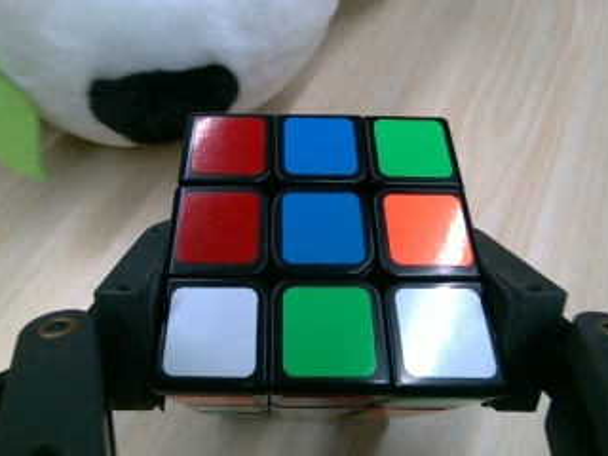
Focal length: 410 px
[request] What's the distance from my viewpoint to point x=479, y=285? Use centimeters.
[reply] 7.2 cm
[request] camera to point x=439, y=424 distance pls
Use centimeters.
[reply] 12.4 cm
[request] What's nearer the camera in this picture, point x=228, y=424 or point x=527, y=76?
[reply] point x=228, y=424
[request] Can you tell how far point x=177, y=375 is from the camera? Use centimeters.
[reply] 6.3 cm
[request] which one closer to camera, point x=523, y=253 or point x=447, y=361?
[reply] point x=447, y=361
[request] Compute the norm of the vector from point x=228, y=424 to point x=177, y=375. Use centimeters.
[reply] 6.7 cm
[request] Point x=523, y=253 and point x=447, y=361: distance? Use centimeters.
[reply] 10.4 cm
